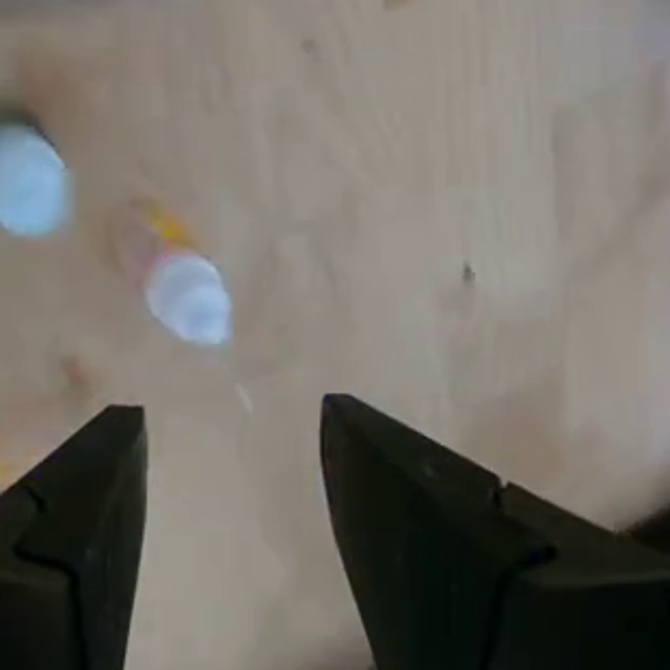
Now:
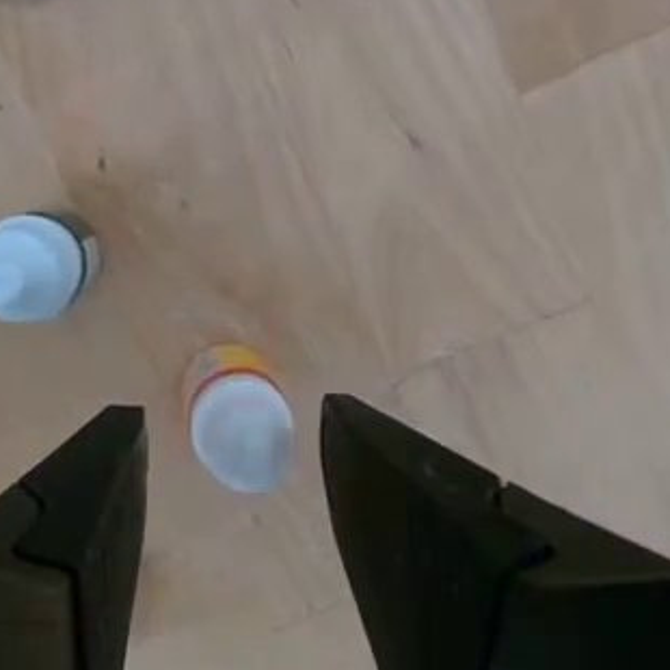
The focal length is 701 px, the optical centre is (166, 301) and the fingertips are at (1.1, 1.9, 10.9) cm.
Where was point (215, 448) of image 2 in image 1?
[175, 315]
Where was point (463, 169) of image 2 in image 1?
[339, 67]
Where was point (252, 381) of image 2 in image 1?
[196, 261]
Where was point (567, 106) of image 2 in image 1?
[419, 18]
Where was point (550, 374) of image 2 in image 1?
[379, 225]
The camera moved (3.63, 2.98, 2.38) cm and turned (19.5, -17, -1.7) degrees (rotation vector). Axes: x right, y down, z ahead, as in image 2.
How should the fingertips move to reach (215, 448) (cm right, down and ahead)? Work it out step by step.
Same point in image 1: (175, 315)
Lens distortion: small
Without the rotation = (175, 315) rotated by (-19.5, 17, 1.7) degrees = (396, 578)
Shift in x = 396 - 215 = 181 px
Pixels from centre = 396 - 166 = 230 px
Depth = (focal length * move right - pixels from centre * move ahead) / shift = (701 * 3.63 - 230 * 2.38) / 181 = (2544.63 - 547.4) / 181 = 1997.23 / 181 = 11.0 cm
Right of the camera = (x - centre x) * depth / focal length = (215 - 166) * 11.0 / 701 = 0.8 cm
Down from the camera = (y - centre y) * depth / focal length = (448 - 301) * 11.0 / 701 = 2.3 cm
From the fingertips = (right, down, depth) - fingertips = (0.8, 2.3, 11.0) - (1.1, 1.9, 10.9) = (-0.3, 0.4, 0.1) cm
Between the fingers? yes
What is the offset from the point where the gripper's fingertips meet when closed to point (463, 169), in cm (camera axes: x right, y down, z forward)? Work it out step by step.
Same point in image 1: (339, 67)
Lens distortion: small
Without the rotation = (339, 67) rotated by (-19.5, 17, 1.7) degrees = (573, 311)
Shift in y = 311 - 169 = 142 px
Pixels from centre = 311 - 301 = 10 px
Depth = (focal length * move down - pixels from centre * move ahead) / shift = (701 * 2.98 - 10 * 2.38) / 142 = (2088.98 - 23.8) / 142 = 2065.18 / 142 = 14.5 cm
Right of the camera = (x - centre x) * depth / focal length = (463 - 166) * 14.5 / 701 = 6.1 cm
Down from the camera = (y - centre y) * depth / focal length = (169 - 301) * 14.5 / 701 = -2.7 cm
From the fingertips = (right, down, depth) - fingertips = (6.1, -2.7, 14.5) - (1.1, 1.9, 10.9) = (5.0, -4.6, 3.6) cm
Between the fingers? no
